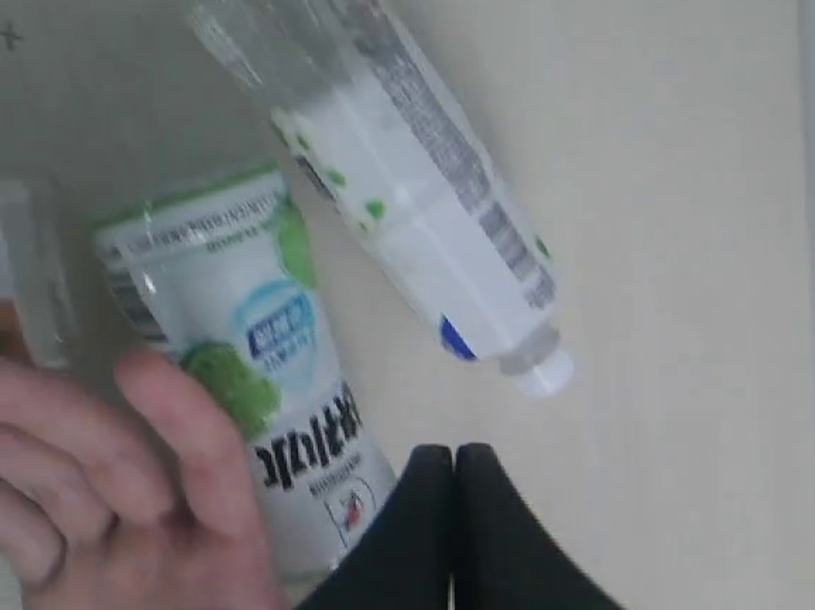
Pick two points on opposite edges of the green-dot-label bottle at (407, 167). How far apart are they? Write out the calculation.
Physical size: about 5.9 cm
Edges: (344, 218), (468, 121)
Size in pixels = sqrt((468 - 344)^2 + (218 - 121)^2) = 157 px
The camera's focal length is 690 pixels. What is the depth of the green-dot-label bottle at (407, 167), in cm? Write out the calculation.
Distance = focal length * physical size / size in pixels = 690 * 5.9 / 157 = 25.9 cm
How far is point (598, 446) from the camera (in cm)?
37.5
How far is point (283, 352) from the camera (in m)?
0.236
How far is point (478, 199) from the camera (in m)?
0.260
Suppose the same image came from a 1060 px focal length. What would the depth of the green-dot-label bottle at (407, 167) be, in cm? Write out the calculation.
Distance = focal length * physical size / size in pixels = 1060 * 5.9 / 157 = 39.8 cm
